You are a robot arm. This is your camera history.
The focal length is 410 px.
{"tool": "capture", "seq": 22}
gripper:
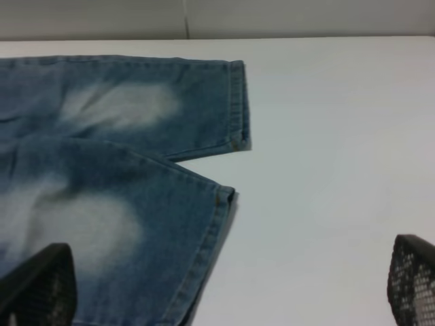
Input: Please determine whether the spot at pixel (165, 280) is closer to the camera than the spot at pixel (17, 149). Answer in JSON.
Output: {"value": true}
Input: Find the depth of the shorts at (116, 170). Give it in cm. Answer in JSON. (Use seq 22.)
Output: {"value_cm": 47.3}
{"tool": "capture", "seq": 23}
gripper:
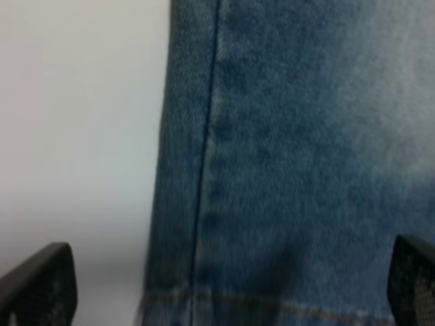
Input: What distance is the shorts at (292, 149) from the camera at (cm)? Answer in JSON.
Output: {"value_cm": 14.2}
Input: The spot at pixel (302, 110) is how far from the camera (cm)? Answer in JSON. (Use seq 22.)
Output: {"value_cm": 54.8}
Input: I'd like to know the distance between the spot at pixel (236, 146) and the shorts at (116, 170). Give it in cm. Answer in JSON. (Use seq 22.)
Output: {"value_cm": 14.5}
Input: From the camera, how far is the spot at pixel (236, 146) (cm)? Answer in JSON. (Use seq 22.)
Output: {"value_cm": 50.6}
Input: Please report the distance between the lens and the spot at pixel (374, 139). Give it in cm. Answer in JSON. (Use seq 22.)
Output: {"value_cm": 50.7}
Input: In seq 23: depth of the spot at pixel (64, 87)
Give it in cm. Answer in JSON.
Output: {"value_cm": 11.8}
